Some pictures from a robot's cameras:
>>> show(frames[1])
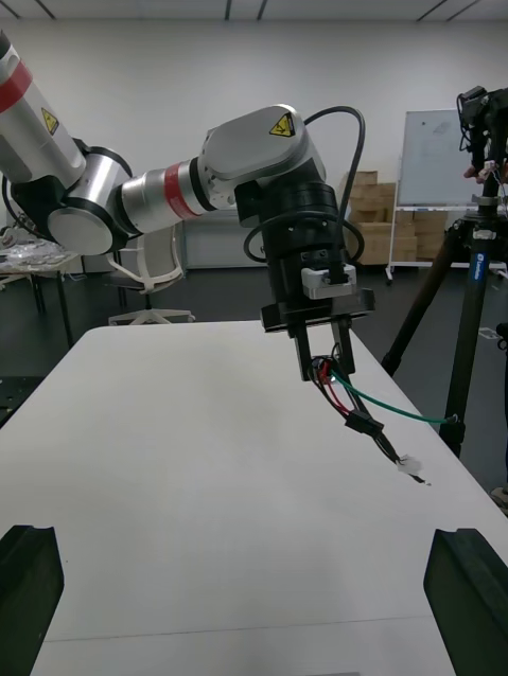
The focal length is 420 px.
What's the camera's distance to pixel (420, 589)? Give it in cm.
41

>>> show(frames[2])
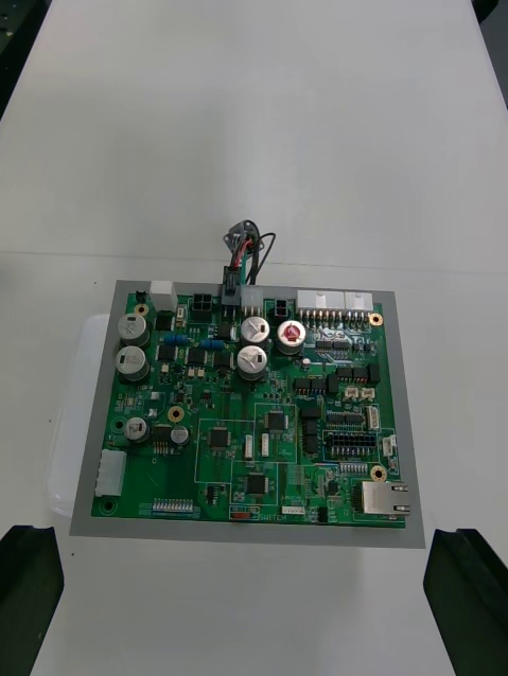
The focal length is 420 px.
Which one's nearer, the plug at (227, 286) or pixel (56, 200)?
plug at (227, 286)

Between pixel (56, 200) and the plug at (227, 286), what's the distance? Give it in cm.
34

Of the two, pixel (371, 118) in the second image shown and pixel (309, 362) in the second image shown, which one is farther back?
pixel (371, 118) in the second image shown

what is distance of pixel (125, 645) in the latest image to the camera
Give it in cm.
31

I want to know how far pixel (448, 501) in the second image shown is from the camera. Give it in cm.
36

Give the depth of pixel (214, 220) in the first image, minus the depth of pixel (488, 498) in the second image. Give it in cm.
504

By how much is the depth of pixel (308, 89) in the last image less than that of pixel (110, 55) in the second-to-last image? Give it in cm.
430

